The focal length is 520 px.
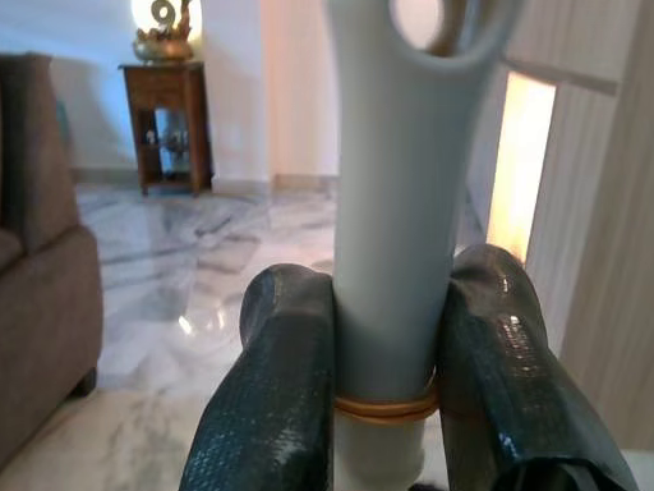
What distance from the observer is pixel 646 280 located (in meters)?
0.977

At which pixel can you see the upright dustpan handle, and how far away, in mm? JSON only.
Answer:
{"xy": [401, 214], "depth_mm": 78}

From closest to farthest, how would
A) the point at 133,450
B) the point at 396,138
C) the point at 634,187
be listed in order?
the point at 396,138 < the point at 634,187 < the point at 133,450

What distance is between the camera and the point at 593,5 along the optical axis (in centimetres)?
105.1

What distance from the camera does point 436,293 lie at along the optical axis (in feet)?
0.268

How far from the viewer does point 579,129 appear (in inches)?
42.14

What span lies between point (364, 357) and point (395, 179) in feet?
0.100

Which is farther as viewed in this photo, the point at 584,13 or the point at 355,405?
the point at 584,13

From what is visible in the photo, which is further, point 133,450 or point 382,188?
point 133,450

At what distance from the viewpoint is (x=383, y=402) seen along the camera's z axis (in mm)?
88

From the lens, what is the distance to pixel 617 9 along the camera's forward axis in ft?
3.056

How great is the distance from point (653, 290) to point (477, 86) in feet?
3.620

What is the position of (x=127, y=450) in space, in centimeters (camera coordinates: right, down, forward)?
(-44.8, 46.0, 116.4)

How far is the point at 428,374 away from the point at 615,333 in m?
1.109

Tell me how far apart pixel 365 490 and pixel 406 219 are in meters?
0.057

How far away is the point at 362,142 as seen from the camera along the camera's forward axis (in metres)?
0.074

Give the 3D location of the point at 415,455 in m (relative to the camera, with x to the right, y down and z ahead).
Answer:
(0.019, 0.044, 0.106)

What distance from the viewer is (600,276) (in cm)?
98.9
